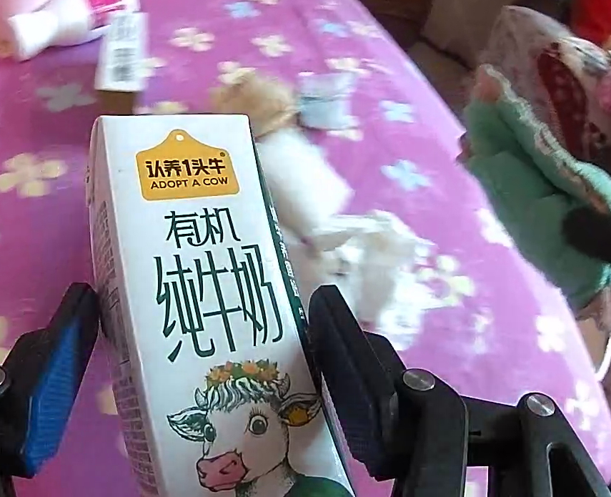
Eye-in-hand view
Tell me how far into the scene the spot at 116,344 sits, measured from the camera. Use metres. 0.100
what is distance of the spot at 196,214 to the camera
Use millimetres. 106
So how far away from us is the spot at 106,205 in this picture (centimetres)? 9.9
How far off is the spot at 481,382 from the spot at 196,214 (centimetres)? 24.4
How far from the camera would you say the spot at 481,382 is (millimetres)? 272
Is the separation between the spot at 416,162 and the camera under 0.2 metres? nope
